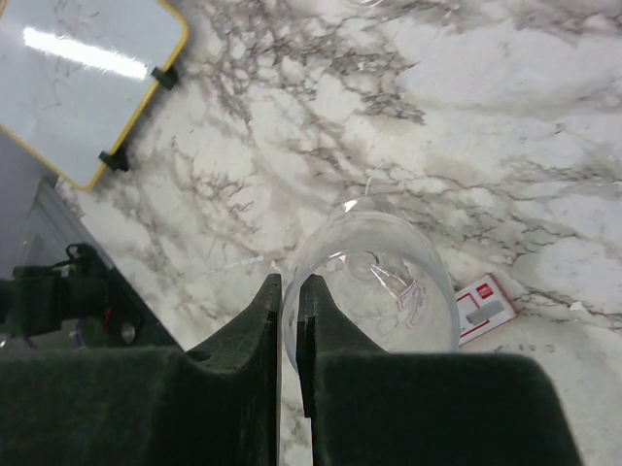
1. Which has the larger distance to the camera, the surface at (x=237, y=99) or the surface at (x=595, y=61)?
The surface at (x=237, y=99).
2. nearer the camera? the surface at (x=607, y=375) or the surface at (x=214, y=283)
The surface at (x=607, y=375).
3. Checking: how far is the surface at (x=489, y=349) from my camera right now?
30.5 cm.
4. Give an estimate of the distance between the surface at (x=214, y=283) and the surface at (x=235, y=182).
12.7 cm.
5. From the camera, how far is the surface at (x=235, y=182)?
45.4 cm.
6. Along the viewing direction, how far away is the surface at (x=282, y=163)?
41.9 cm.
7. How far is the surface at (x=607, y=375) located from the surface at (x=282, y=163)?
33.5 cm.
